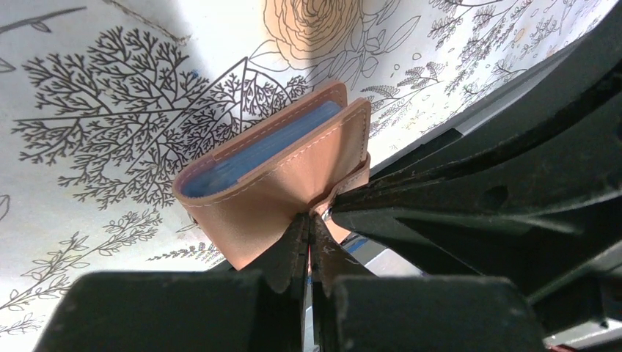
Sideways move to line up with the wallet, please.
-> 0.011 m left
